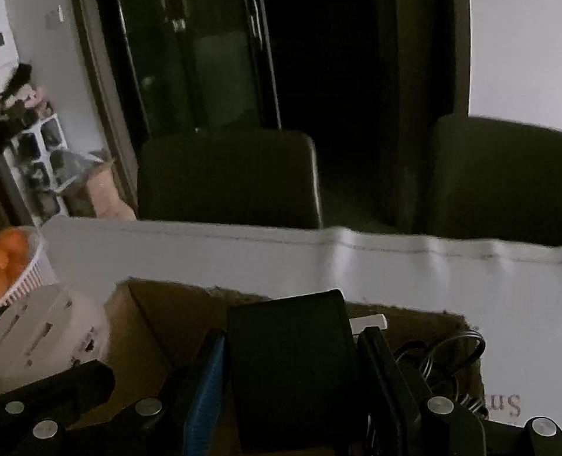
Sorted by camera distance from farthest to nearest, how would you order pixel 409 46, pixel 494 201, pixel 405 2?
pixel 409 46, pixel 405 2, pixel 494 201

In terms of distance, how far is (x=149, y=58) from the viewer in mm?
1409

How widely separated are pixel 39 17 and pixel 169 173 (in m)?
1.499

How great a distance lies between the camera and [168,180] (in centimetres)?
64.5

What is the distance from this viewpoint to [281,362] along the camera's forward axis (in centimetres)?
10.9

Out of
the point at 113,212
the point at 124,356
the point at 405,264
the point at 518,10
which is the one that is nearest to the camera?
the point at 124,356

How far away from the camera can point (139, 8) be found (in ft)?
4.178

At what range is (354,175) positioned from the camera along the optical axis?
154.7 centimetres

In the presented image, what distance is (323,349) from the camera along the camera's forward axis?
4.36 inches

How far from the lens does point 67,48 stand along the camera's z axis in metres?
1.338

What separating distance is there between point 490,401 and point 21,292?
57.5 cm

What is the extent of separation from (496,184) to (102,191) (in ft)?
5.404

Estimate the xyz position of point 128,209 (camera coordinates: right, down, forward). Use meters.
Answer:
(-0.792, -0.100, 1.764)

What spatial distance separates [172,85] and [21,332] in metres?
1.548

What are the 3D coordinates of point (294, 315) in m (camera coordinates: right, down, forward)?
(0.004, 0.030, 0.119)

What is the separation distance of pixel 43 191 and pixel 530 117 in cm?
220.5

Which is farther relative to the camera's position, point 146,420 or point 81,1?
point 81,1

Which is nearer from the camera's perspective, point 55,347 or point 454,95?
point 55,347

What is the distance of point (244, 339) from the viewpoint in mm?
115

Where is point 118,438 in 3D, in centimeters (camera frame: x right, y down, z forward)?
(-3.5, 4.4, 6.2)

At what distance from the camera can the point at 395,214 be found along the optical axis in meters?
1.627

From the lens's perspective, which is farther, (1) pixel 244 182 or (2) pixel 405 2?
(2) pixel 405 2

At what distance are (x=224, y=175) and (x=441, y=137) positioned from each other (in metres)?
0.392
